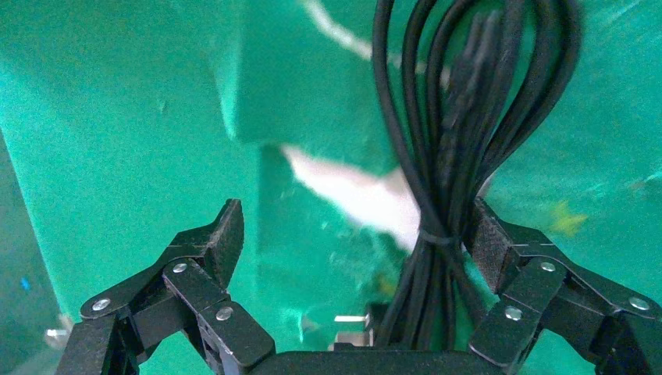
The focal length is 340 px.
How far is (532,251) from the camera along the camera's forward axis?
0.372 feet

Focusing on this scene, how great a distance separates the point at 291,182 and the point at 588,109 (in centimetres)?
14.3

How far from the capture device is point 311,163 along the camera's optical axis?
0.615 ft

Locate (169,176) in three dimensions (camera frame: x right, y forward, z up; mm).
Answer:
(-112, 234, 11)

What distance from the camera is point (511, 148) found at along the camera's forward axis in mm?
141

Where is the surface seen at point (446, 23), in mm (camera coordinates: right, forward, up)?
(45, 133, 66)

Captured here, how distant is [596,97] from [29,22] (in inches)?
12.79

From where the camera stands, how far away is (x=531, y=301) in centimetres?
8.9

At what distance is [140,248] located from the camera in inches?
11.18

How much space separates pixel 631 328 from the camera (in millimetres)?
85

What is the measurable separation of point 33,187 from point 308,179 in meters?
0.284

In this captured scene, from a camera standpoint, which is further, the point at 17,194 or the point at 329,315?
the point at 17,194

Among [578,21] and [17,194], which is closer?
[578,21]

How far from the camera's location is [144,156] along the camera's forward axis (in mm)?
235

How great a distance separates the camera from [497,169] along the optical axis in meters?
0.152

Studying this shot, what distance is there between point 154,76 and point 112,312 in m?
0.159

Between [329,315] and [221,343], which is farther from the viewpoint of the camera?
[329,315]
